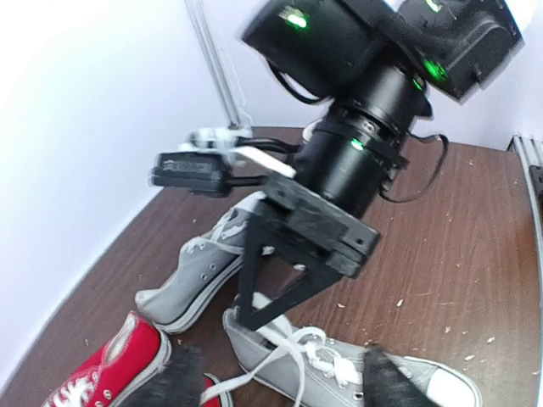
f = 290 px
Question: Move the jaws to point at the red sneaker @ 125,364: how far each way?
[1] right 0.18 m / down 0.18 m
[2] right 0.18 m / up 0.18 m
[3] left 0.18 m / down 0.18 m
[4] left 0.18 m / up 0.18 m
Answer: [3]

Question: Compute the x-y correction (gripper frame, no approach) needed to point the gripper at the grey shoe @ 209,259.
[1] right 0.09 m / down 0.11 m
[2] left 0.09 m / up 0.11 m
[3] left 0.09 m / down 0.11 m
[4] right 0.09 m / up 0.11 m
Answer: [3]

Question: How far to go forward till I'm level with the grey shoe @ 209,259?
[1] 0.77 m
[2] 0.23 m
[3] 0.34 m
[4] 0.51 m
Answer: [2]

